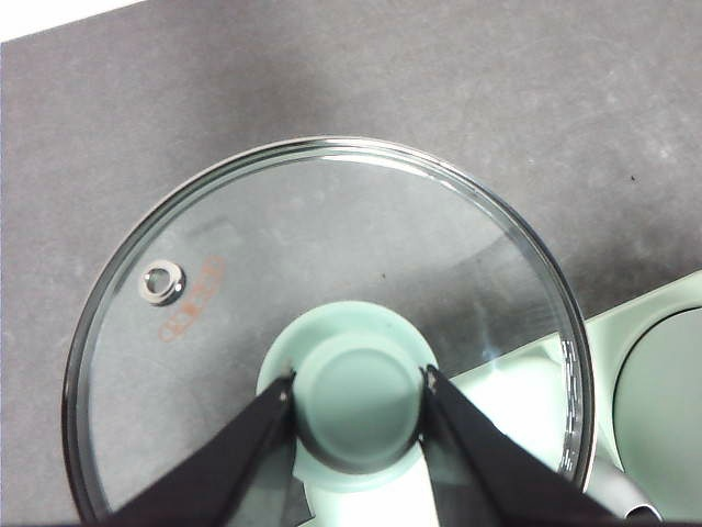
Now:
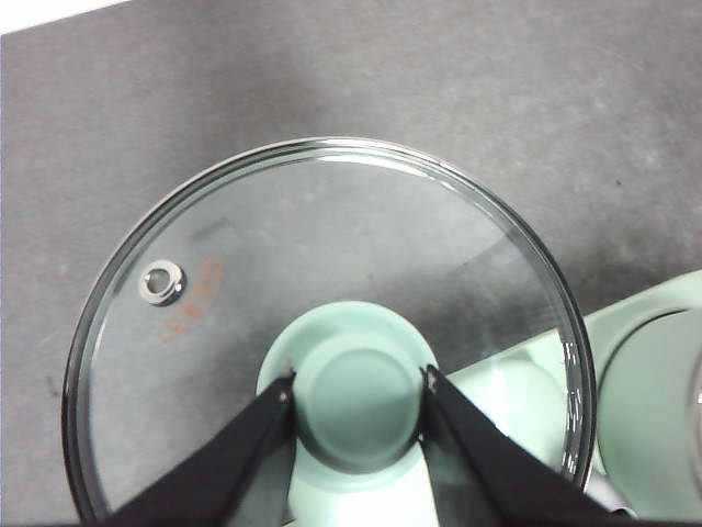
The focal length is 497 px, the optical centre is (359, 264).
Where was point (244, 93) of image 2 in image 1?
[255, 93]
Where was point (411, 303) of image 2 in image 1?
[424, 301]
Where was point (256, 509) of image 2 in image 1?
on the gripper
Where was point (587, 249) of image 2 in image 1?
[601, 245]
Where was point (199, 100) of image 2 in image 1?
[210, 100]
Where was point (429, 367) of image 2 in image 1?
on the gripper
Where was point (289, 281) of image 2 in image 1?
[301, 280]
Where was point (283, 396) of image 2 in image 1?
on the gripper
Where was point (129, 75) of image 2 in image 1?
[142, 76]
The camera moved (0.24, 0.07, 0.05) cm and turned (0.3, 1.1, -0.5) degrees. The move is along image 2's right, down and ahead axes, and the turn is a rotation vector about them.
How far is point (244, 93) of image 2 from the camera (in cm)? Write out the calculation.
Same point in image 1: (255, 93)
Lens distortion: small
With the camera's turn undone = (255, 93) rotated by (-0.3, -1.1, 0.5) degrees = (247, 94)
Shift in x = 247 - 244 = 3 px, too small to triangulate
Depth by eye ≈ 40.6 cm
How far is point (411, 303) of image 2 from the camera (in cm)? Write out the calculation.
Same point in image 1: (424, 301)
Lens distortion: small
With the camera's turn undone = (424, 301) rotated by (-0.3, -1.1, 0.5) degrees = (414, 304)
Shift in x = 414 - 411 = 3 px, too small to triangulate
Depth by eye ≈ 36.4 cm
